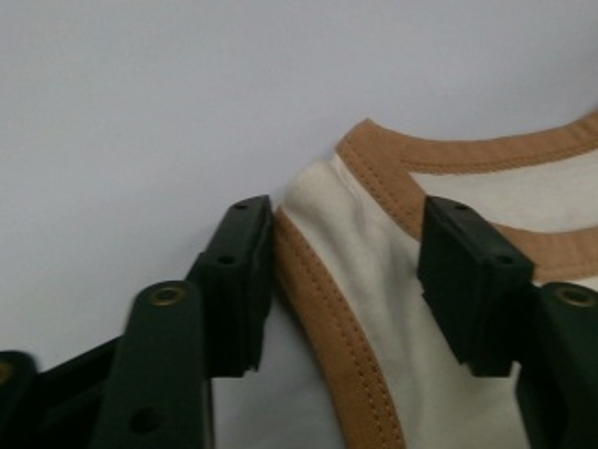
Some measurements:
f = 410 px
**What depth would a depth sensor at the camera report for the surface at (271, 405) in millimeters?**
Maybe 96 mm.

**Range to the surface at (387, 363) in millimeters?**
I'd say 86 mm.

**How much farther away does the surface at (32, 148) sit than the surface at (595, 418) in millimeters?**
Roughly 84 mm.

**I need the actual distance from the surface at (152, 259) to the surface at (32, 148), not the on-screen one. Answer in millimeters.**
My estimate is 58 mm.

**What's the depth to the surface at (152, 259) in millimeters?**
Somewhere near 113 mm.

